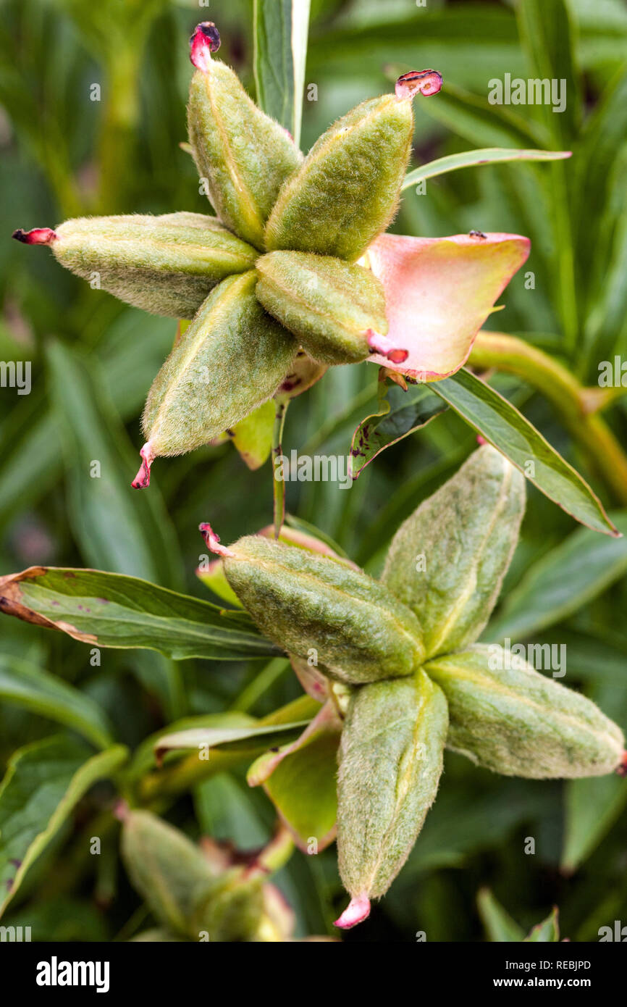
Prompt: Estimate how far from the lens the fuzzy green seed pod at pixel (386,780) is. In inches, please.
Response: about 7.6 inches

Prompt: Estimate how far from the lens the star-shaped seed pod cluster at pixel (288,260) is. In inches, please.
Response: about 7.4 inches

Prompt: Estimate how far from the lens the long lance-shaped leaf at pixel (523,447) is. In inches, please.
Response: about 7.9 inches

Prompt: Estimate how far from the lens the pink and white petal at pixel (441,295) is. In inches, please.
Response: about 7.5 inches

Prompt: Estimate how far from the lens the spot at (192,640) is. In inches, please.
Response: about 8.7 inches

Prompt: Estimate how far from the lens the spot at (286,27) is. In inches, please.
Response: about 8.8 inches

